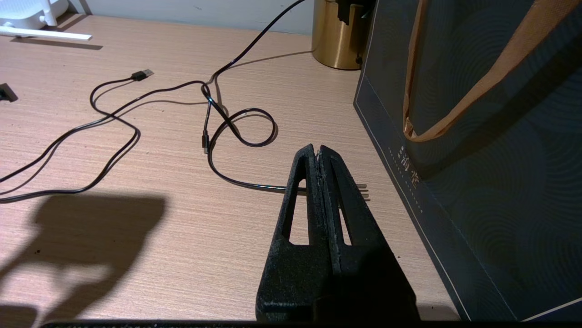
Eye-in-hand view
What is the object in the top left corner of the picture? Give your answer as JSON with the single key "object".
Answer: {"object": "white electronic device with an antenna, like a router"}
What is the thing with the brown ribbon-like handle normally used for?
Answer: It is normally used for carrying items such as gifts or shopping.
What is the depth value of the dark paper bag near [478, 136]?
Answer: 8.7 inches
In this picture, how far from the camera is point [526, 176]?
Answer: 7.3 inches
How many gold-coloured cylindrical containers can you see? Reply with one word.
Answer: One
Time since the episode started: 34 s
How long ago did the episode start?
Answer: 34 seconds ago
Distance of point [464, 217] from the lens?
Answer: 9.8 inches
